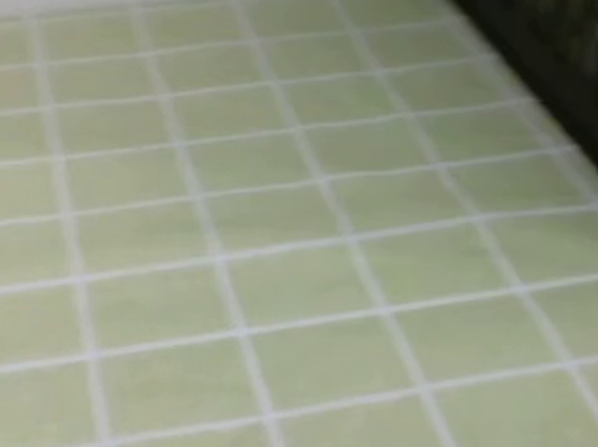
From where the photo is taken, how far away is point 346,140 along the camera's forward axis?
18.56 inches

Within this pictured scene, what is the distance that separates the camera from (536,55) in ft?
1.622

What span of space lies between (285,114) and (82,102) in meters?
0.088

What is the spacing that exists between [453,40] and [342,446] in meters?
0.268

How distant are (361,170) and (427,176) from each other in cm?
2.6

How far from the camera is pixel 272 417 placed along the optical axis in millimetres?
340

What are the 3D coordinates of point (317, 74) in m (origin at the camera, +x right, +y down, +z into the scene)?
(0.009, -0.066, 0.517)

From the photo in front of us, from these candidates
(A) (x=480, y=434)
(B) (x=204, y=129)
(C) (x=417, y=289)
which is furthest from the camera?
(B) (x=204, y=129)

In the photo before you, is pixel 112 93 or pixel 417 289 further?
pixel 112 93

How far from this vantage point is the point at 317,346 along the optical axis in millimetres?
367

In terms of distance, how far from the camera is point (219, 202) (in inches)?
17.14

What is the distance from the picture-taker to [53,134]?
0.478 metres

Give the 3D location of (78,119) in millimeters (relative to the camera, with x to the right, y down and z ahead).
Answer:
(-92, -43, 488)

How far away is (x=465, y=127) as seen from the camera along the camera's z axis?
48.0cm

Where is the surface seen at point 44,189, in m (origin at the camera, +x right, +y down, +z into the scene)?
(-0.097, -0.013, 0.445)

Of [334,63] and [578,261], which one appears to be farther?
[334,63]

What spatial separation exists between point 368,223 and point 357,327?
0.196 feet

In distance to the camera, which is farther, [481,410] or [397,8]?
[397,8]

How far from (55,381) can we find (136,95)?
0.181 metres

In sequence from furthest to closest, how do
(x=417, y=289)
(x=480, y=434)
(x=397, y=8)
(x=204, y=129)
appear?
(x=397, y=8), (x=204, y=129), (x=417, y=289), (x=480, y=434)

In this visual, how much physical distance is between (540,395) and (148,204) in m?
0.169

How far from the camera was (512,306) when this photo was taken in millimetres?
382

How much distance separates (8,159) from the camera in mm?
462
